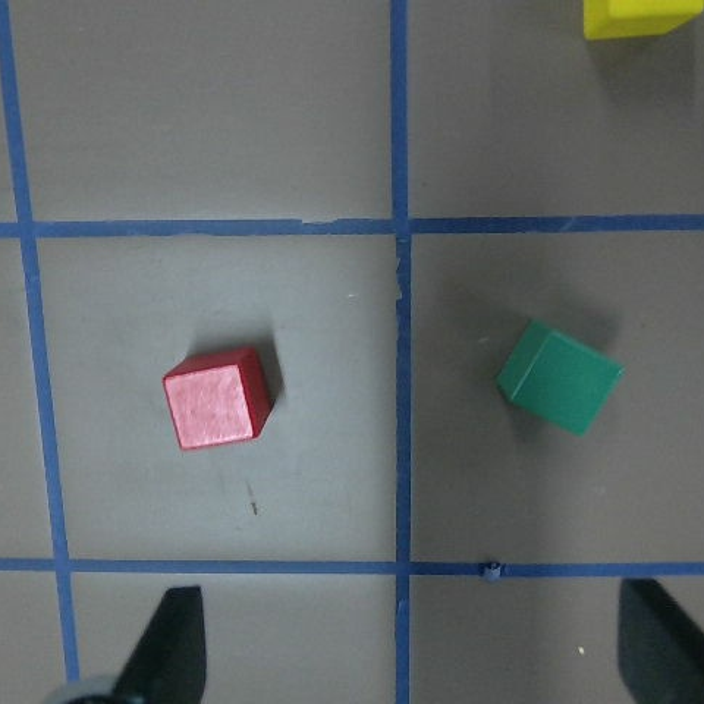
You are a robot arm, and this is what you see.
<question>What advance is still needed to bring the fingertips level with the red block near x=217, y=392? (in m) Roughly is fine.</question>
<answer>0.24 m</answer>
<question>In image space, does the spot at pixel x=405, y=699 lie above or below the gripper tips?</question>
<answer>below</answer>
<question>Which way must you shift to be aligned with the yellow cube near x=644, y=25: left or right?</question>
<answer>right</answer>
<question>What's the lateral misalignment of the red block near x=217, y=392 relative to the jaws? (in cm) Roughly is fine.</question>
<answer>left: 9 cm</answer>
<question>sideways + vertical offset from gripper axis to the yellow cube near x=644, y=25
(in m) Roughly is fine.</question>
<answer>right: 0.15 m, then up: 0.22 m</answer>
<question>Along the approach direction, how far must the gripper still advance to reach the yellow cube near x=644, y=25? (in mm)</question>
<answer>242 mm</answer>
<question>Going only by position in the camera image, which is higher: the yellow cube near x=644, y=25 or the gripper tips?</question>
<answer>the yellow cube near x=644, y=25</answer>
